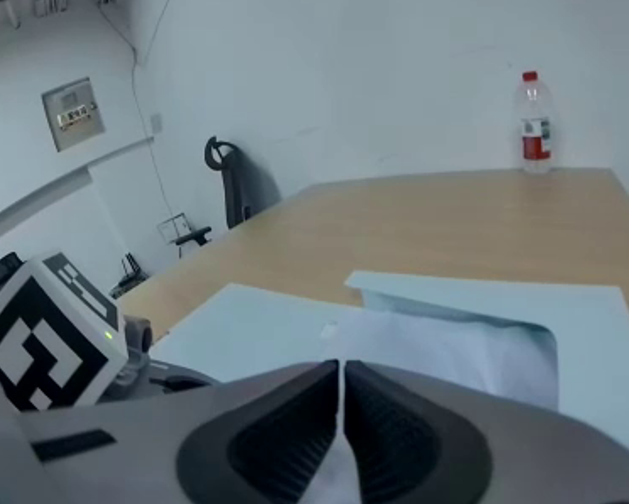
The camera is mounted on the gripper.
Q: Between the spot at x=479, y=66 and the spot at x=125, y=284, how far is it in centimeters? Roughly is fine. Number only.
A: 263
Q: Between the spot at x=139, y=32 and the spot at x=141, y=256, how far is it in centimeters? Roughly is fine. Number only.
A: 188
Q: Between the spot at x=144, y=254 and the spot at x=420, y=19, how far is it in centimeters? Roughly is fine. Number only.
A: 252
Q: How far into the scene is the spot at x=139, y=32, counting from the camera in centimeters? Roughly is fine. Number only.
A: 145
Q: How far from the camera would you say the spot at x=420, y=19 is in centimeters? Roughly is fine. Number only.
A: 46
